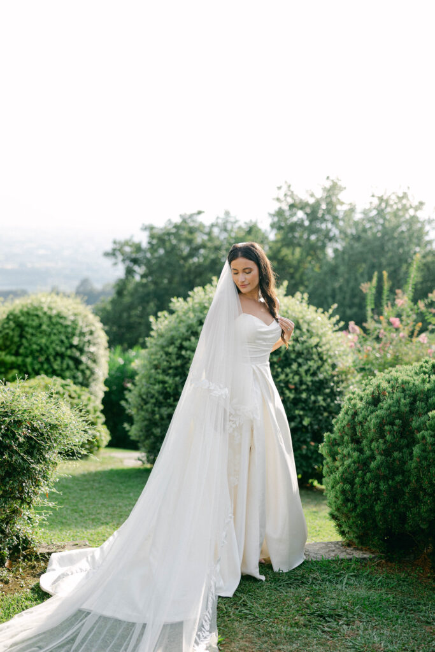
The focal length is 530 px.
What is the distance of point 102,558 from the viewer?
366 centimetres

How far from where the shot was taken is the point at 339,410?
7.19 meters

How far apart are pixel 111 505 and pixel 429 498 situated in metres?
3.63

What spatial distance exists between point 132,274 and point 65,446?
2421 centimetres

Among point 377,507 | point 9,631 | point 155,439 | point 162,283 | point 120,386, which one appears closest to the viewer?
point 9,631

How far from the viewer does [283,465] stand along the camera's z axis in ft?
13.0

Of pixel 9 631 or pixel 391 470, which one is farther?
pixel 391 470

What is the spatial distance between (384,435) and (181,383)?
3687 millimetres

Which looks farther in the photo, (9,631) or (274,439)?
(274,439)

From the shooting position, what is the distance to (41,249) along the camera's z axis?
35750 mm

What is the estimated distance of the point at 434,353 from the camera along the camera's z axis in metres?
7.33

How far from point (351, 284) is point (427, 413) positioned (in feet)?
64.0

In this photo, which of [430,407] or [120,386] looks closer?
[430,407]

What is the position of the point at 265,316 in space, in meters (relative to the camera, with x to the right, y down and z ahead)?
(0.37, -0.07, 4.19)

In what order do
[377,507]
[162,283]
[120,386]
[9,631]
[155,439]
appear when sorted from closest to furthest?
[9,631] < [377,507] < [155,439] < [120,386] < [162,283]

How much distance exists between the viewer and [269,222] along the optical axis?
92.2 ft

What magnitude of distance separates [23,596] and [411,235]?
23.4 meters

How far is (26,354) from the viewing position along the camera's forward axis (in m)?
9.71

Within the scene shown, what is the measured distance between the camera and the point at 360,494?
400 cm

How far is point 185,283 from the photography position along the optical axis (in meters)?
26.4

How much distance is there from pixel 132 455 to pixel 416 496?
22.6ft

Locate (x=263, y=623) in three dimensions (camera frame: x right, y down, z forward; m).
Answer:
(0.27, 1.73, 3.12)

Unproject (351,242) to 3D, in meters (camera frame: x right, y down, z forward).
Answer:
(6.07, -3.77, 24.27)
